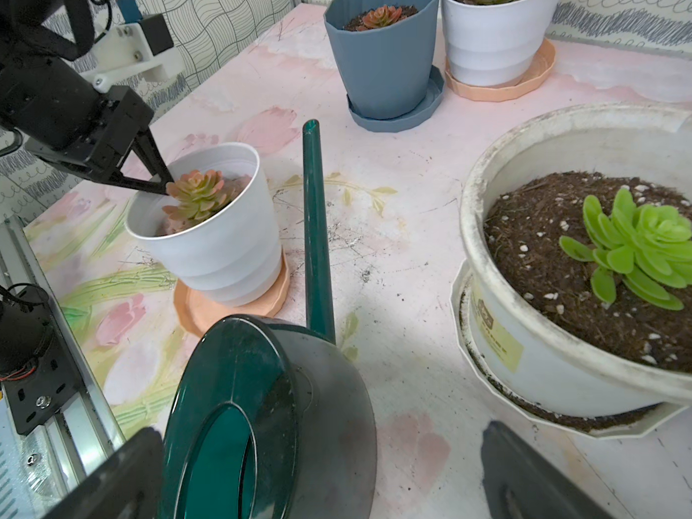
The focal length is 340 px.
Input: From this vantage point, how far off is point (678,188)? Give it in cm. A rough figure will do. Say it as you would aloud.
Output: Twenty-three centimetres
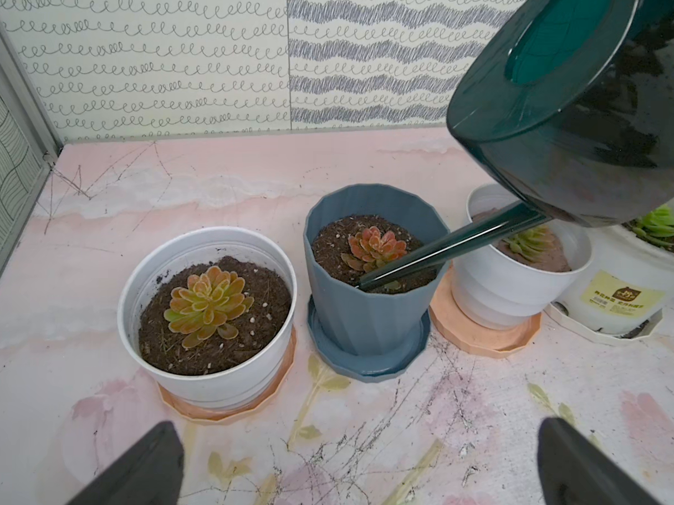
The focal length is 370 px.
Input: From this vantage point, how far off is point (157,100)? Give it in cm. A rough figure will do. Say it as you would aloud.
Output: Sixty-two centimetres
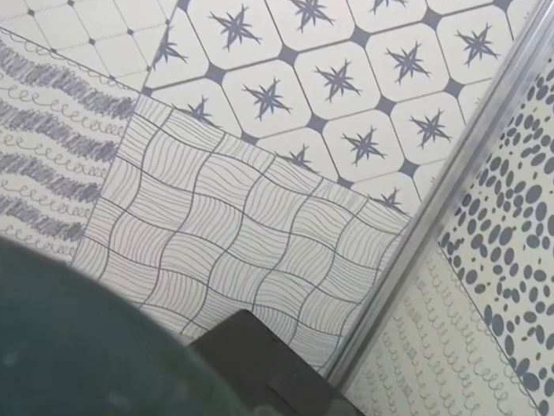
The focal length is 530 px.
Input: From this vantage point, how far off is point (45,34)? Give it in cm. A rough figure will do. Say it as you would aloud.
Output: Fifty-eight centimetres
